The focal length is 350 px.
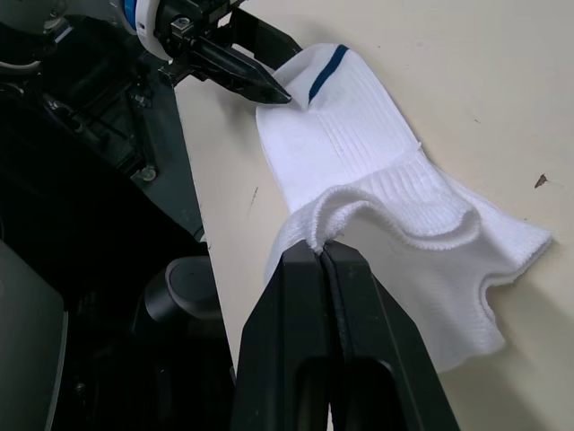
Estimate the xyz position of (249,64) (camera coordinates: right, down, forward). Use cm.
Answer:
(-2.3, -9.5, 22.3)

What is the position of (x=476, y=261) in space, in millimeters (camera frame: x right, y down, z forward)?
(73, 18, 133)

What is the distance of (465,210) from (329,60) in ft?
0.458

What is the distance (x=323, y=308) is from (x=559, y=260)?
11.0 cm

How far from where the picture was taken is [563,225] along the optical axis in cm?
13.0

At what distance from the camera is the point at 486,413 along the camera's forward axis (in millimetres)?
116

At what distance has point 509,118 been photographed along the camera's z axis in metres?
0.163

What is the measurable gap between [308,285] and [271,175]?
6.44 inches

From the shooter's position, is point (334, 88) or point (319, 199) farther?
point (334, 88)

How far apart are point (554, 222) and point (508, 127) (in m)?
0.052

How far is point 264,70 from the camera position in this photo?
0.744 feet

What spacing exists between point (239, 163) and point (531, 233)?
0.583ft

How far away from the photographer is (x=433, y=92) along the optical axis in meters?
0.195

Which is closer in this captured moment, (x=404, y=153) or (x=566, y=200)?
(x=566, y=200)

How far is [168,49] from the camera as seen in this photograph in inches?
9.69

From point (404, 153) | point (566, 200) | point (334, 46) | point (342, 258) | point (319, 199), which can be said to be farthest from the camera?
point (334, 46)

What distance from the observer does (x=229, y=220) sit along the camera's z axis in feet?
0.747

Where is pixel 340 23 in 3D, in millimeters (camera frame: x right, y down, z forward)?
(42, -148, 272)

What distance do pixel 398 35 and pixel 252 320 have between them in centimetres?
23.1

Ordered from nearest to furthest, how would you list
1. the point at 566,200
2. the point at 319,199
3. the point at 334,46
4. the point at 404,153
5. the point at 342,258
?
the point at 342,258 → the point at 319,199 → the point at 566,200 → the point at 404,153 → the point at 334,46

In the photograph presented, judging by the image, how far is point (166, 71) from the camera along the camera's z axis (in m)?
0.238

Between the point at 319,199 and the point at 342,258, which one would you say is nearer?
the point at 342,258

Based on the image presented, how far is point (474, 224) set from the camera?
0.139 m
